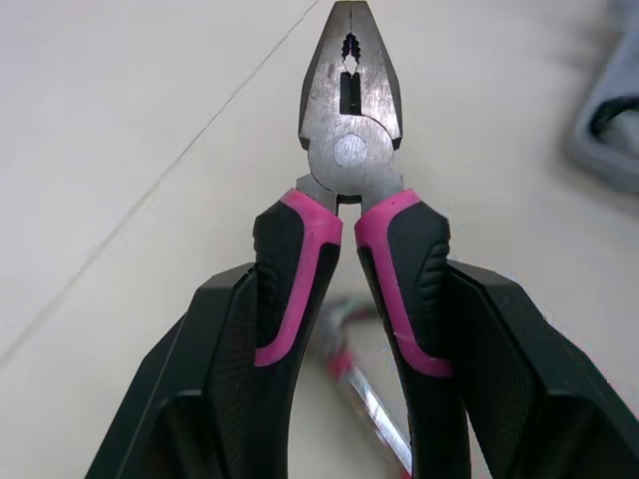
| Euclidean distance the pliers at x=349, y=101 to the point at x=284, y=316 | 6.6 centimetres |
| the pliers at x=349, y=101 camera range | 11.2 centimetres |
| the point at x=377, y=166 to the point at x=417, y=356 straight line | 5.1 centimetres |
